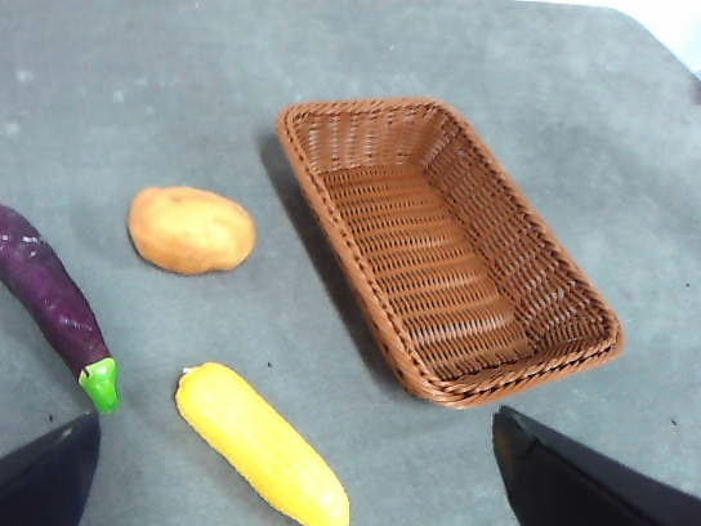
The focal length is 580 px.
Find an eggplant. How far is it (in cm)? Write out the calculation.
Pixel: (12, 248)
Opposite edges: (33, 317), (75, 284)
Apparent size = √((75 - 33)² + (317 - 284)²) = 53 px
Actual size ≈ 3.3 cm
Depth = focal length × actual size / apparent size = 580 × 3.3 / 53 = 36.1 cm
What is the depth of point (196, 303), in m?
0.435
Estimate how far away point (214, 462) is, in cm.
36.9
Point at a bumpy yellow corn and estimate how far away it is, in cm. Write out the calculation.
Pixel: (218, 402)
Opposite edges: (242, 475), (290, 426)
Apparent size = √((290 - 242)² + (475 - 426)²) = 69 px
Actual size ≈ 4.0 cm
Depth = focal length × actual size / apparent size = 580 × 4.0 / 69 = 33.6 cm
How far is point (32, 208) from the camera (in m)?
0.444
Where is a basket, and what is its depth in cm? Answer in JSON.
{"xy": [482, 312], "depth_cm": 49.2}
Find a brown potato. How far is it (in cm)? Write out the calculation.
Pixel: (190, 231)
Opposite edges: (129, 230), (254, 230)
Apparent size = 254 - 129 = 125 px
Actual size ≈ 9.0 cm
Depth = focal length × actual size / apparent size = 580 × 9.0 / 125 = 41.8 cm
